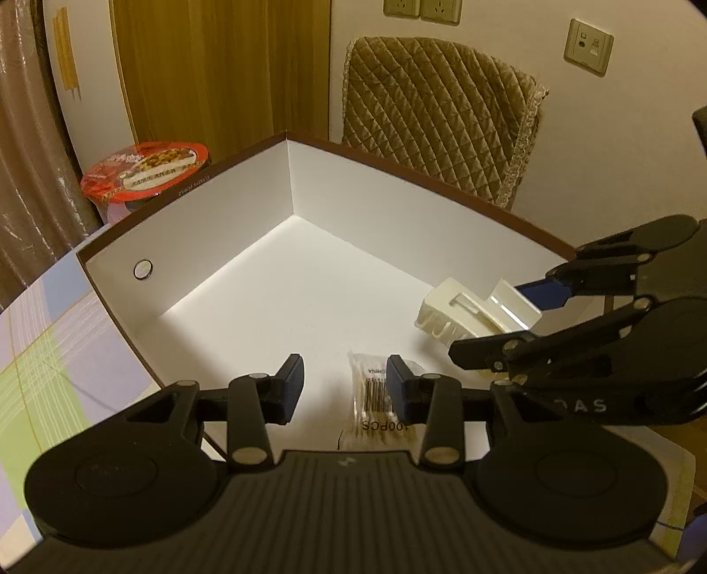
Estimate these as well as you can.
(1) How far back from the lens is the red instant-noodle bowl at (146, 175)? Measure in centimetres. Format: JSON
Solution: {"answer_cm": 31.2}
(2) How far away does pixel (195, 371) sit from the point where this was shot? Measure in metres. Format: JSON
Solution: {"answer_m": 0.260}
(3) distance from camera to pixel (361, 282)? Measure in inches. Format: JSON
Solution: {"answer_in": 13.2}
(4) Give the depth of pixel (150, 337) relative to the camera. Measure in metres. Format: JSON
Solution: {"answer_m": 0.276}
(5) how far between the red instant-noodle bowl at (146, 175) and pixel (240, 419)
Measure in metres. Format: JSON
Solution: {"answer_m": 0.350}
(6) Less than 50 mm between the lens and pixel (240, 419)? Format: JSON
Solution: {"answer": false}
